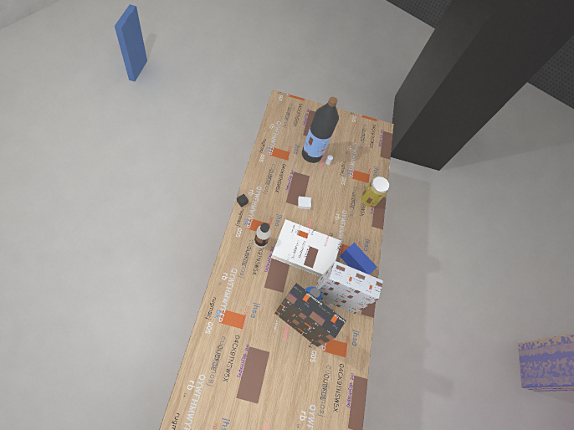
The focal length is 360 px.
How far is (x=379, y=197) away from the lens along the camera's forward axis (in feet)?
4.533

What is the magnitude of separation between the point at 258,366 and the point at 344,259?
18.33 inches

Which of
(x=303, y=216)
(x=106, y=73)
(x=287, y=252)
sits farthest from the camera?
(x=106, y=73)

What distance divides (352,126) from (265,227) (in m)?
0.711

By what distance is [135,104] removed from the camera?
7.706ft

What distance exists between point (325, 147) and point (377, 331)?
108.6 centimetres

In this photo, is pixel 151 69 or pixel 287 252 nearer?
pixel 287 252

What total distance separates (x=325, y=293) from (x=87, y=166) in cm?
167.2

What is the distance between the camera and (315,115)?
1301 millimetres

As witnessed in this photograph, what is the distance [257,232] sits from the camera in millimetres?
1216

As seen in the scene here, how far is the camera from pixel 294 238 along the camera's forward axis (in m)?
1.298

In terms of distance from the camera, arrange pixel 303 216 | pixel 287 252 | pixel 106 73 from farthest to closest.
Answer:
1. pixel 106 73
2. pixel 303 216
3. pixel 287 252

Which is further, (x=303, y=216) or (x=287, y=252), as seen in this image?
(x=303, y=216)

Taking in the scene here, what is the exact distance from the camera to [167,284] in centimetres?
187.3

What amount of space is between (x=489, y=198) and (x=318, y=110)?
68.90 inches

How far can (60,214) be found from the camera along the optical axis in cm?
193.5

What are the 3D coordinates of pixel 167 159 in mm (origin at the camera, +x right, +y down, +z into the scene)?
(-731, -341, 2206)

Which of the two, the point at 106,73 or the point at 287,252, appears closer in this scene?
the point at 287,252

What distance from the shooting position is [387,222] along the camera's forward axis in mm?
2277

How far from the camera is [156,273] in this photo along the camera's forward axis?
1886mm

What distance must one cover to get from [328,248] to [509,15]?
128.4 cm

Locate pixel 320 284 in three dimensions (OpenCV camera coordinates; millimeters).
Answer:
(109, 222, 1178)

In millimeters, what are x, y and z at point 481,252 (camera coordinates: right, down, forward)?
(1198, 230, 2301)
